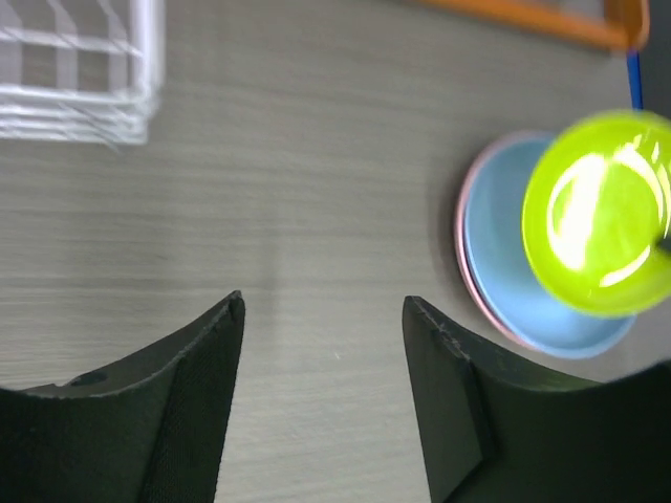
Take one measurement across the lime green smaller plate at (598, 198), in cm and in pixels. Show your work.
Actual span ≈ 15.0 cm
Edge pixels: (596, 116), (596, 314)
Apparent span = 314 − 116 = 198 px
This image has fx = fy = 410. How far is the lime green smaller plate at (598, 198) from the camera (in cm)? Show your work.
Depth = focal length × actual span ÷ apparent span = 410 × 15.0 ÷ 198 = 31.1 cm
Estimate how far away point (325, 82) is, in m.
0.34
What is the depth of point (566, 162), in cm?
31.4
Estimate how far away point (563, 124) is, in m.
0.43
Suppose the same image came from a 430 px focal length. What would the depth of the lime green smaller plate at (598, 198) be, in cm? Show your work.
Depth = focal length × actual span ÷ apparent span = 430 × 15.0 ÷ 198 = 32.6 cm
